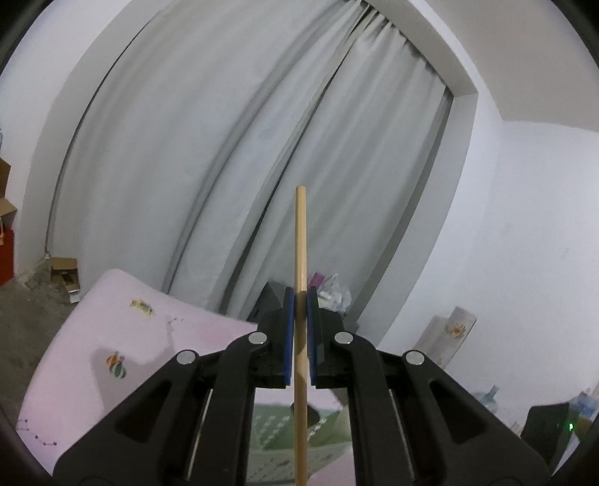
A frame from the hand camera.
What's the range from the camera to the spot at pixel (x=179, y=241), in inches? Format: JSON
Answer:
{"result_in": 37}
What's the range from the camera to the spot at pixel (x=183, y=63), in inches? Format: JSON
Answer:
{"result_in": 28}
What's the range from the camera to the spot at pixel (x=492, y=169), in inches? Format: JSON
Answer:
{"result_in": 54}
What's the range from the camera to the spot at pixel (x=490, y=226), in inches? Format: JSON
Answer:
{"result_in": 58}
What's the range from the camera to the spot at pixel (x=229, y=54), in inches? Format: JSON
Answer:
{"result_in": 31}
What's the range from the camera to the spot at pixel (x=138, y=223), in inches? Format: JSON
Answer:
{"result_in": 32}
